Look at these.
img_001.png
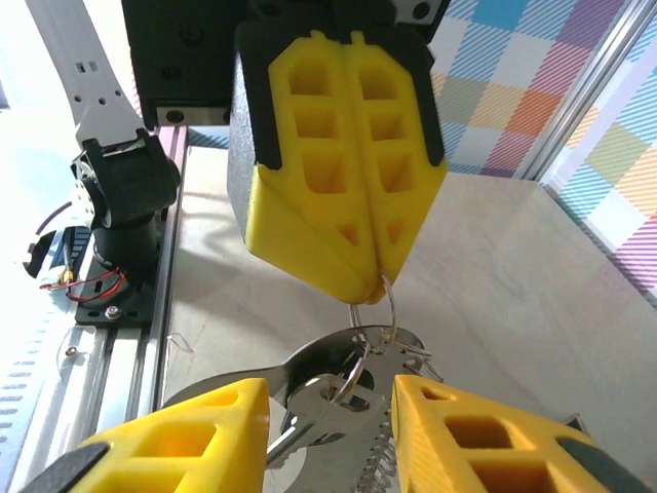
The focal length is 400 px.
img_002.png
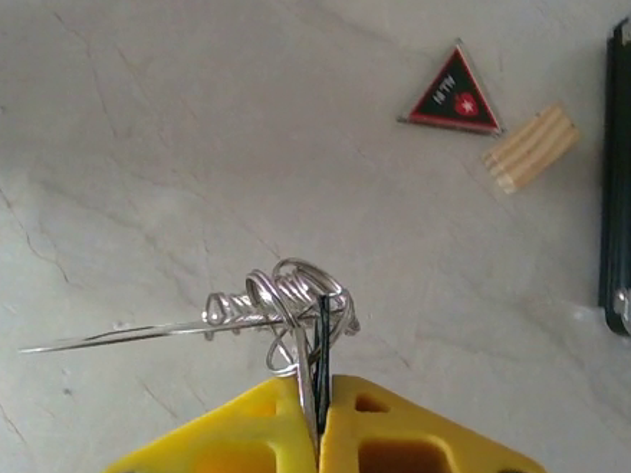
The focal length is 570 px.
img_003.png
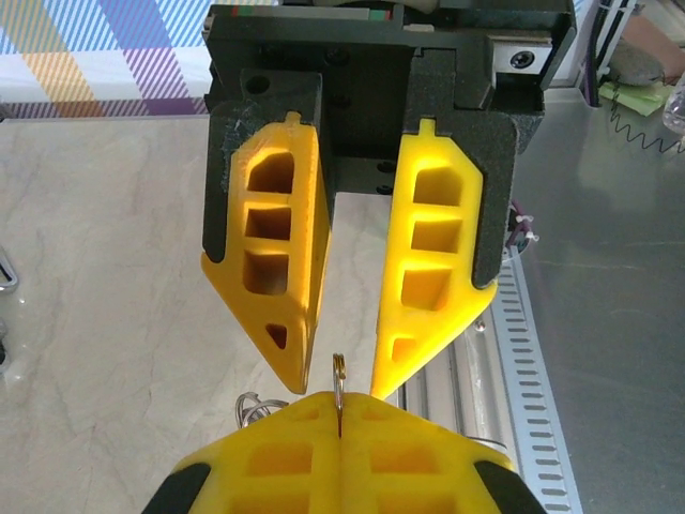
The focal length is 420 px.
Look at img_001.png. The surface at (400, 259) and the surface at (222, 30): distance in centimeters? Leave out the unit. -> 7.9
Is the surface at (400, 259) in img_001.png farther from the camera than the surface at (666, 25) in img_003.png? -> no
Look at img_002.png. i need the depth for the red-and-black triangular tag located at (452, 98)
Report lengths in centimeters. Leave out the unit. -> 34.8
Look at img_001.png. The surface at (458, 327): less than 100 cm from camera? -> yes
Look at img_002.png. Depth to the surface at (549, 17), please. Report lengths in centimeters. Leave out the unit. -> 37.7
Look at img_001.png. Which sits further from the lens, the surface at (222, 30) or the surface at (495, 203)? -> surface at (495, 203)
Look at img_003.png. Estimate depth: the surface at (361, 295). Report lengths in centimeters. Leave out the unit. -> 45.5
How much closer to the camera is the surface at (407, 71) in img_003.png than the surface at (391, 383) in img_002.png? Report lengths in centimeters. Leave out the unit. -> 22.2
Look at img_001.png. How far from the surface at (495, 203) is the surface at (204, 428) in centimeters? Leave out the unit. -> 76.2
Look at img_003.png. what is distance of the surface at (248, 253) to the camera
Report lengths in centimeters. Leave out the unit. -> 9.9
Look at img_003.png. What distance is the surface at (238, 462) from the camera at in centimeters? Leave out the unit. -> 6.5
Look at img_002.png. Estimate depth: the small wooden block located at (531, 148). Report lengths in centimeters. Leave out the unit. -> 34.7
